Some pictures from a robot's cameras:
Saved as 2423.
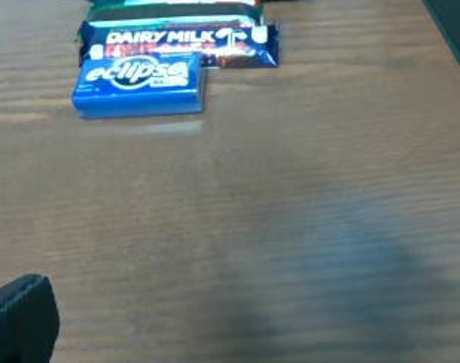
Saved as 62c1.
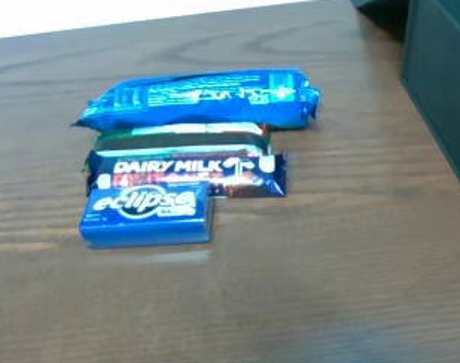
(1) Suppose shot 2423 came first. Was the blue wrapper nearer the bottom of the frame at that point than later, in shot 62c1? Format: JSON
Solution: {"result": "no"}
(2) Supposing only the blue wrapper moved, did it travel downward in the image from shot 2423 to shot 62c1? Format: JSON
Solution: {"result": "yes"}
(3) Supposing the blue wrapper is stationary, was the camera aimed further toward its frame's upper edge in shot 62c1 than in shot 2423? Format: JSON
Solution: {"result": "yes"}
